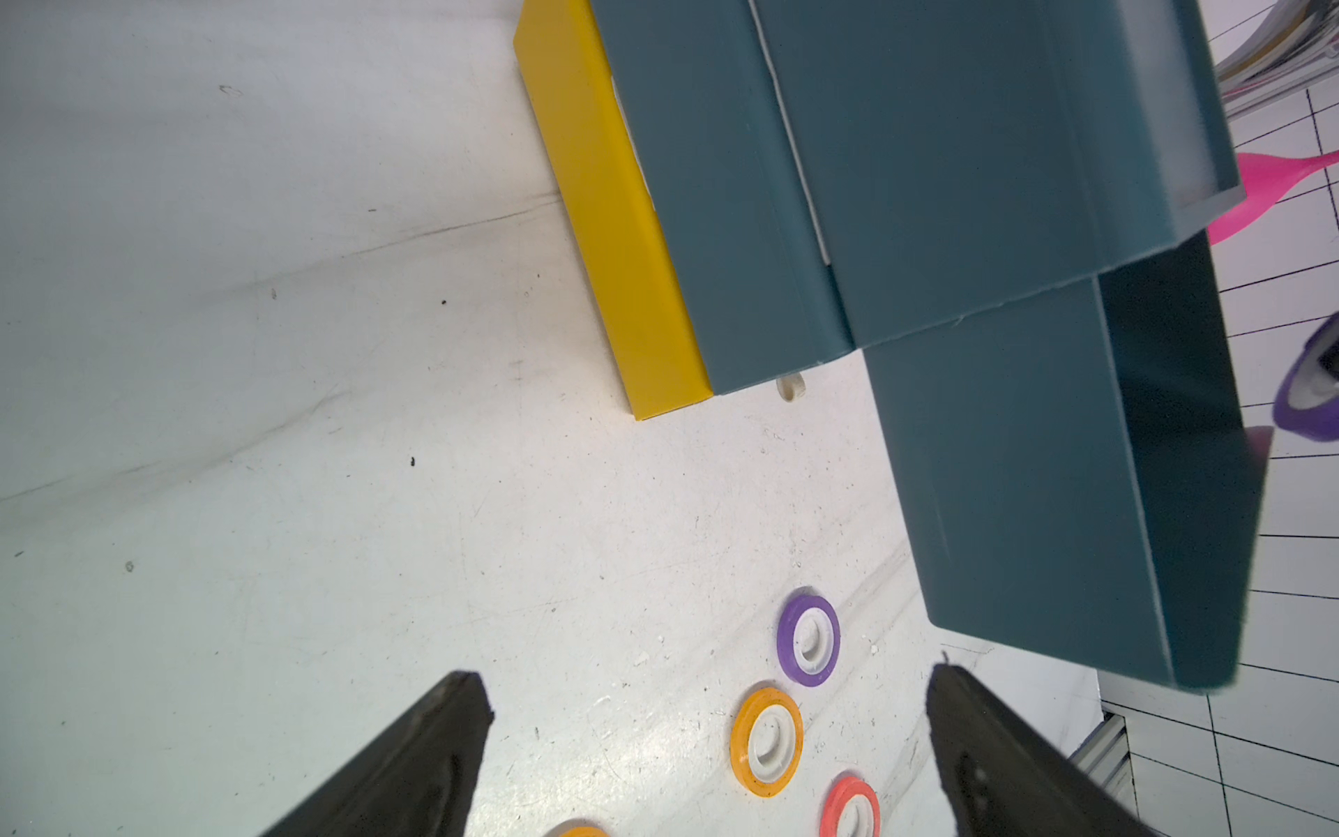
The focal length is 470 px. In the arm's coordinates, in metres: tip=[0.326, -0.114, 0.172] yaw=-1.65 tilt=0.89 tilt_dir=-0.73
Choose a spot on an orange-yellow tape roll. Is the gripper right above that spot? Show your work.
Orange-yellow tape roll: at (764, 757)
Spot straight below the gripper: (489, 593)
Offset right in the picture ≈ 0.175 m
Offset up in the picture ≈ -0.108 m
Picture right, in the arm's axes = (cos(yaw), sin(yaw)) = (cos(-1.65), sin(-1.65)) = (-0.079, -0.997)
Picture up, in the arm's axes = (-sin(yaw), cos(yaw)) = (0.997, -0.079)
Move = offset right * picture right + offset up * picture up = 0.175 * (-0.079, -0.997) + (-0.108) * (0.997, -0.079) = (-0.122, -0.166) m
New position = tip + move = (0.326, -0.114) + (-0.122, -0.166) = (0.204, -0.280) m
Length of the move = sqrt((-0.122)^2 + (-0.166)^2) = 0.206 m
Lined up (within 0.02 m)? 0.206 >= 0.02, so no
